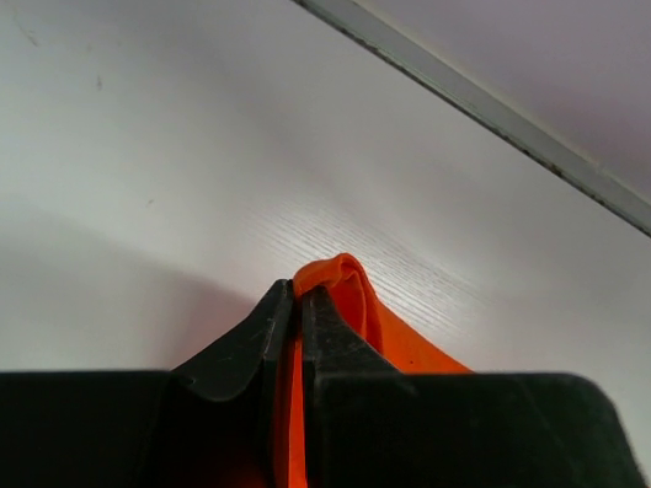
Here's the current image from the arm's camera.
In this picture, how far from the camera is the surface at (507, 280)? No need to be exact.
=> The depth is 43 cm.
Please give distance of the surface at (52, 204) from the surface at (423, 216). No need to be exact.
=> approx 29 cm
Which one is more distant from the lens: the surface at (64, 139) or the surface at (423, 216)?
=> Probably the surface at (423, 216).
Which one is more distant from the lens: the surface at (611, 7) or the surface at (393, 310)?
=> That would be the surface at (393, 310).
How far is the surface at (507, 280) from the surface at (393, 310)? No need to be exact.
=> My estimate is 11 cm.
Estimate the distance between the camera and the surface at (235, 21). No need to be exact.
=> That's 37 cm.
